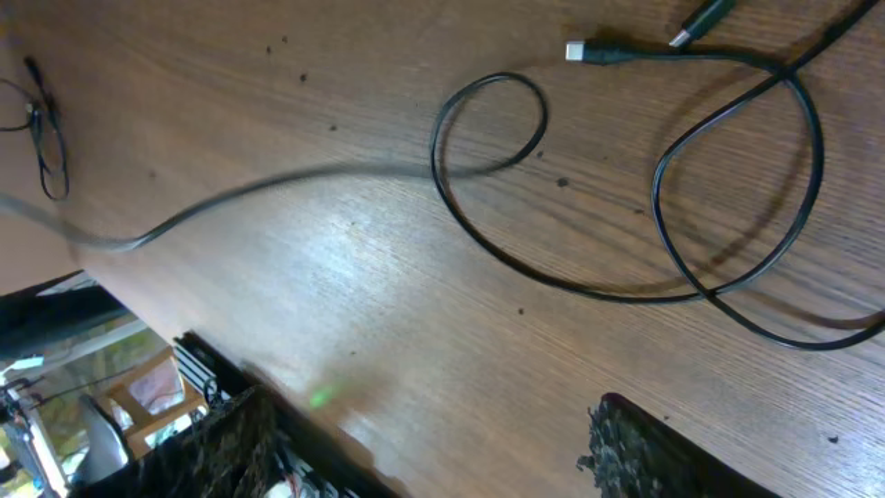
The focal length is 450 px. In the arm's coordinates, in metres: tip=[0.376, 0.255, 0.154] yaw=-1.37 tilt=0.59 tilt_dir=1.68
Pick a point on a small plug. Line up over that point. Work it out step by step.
Small plug: pixel (689, 33)
Spot straight below the gripper: (623, 217)
Offset right in the image ≈ 0.016 m
Offset up in the image ≈ 0.082 m
Image right, in the arm's axes = (cos(yaw), sin(yaw)) = (cos(-1.37), sin(-1.37)) = (0.199, -0.980)
Image up, in the arm's axes = (-sin(yaw), cos(yaw)) = (0.980, 0.199)
Move = offset right * image right + offset up * image up = 0.016 * (0.199, -0.980) + 0.082 * (0.980, 0.199) = (0.084, 0.001) m
Target = tip + move = (0.376, 0.255) + (0.084, 0.001) = (0.460, 0.256) m
Length of the move = sqrt(0.084^2 + 0.001^2) = 0.084 m
Lined up before the move (within 0.02 m)? 0.084 >= 0.02, so no
